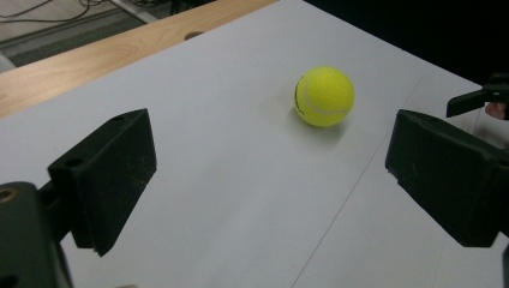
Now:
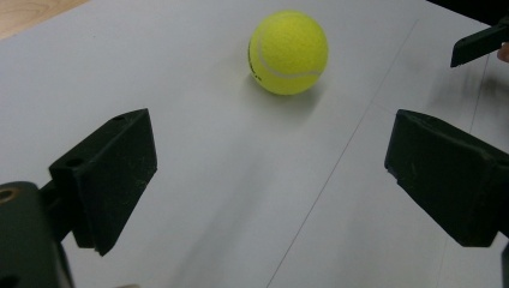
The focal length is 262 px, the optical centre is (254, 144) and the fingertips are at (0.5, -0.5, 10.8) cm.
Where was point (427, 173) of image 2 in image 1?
[427, 172]
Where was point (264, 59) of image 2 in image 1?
[308, 99]
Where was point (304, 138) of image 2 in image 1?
[331, 161]
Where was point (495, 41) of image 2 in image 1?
[481, 99]
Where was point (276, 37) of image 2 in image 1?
[319, 84]
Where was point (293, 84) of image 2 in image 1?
[327, 118]
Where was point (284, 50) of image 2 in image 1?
[324, 94]
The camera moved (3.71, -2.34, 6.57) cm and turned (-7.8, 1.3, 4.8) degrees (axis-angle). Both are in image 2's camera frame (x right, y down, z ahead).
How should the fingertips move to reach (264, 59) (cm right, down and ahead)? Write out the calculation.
Same point in image 1: (308, 99)
Lens distortion: small
With the camera's turn undone = (308, 99) rotated by (7.8, -1.3, -4.8) degrees = (298, 57)
Shift in x = 298 - 264 = 34 px
Pixels from centre = 298 - 254 = 44 px
Depth = (focal length * move right - pixels from centre * move ahead) / shift = (262 * 3.71 - 44 * 6.57) / 34 = (972.02 - 289.08) / 34 = 682.94 / 34 = 20.1 cm
Right of the camera = (x - centre x) * depth / focal length = (264 - 254) * 20.1 / 262 = 0.8 cm
Down from the camera = (y - centre y) * depth / focal length = (59 - 144) * 20.1 / 262 = -6.5 cm
From the fingertips = (right, down, depth) - fingertips = (0.8, -6.5, 20.1) - (0.5, -0.5, 10.8) = (0.3, -6.0, 9.3) cm
Between the fingers? no
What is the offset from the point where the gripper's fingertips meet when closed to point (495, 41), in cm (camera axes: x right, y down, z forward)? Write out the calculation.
Same point in image 1: (481, 99)
Lens distortion: small, but the shift is too small to rely on once the turn is undone
Estimated depth: about 23.2 cm
Right of the camera: about 21.5 cm
Down from the camera: about -9.2 cm
From the fingertips = (right, down, depth) - fingertips = (21.5, -9.2, 23.2) - (0.5, -0.5, 10.8) = (21.0, -8.7, 12.4) cm
Between the fingers? no
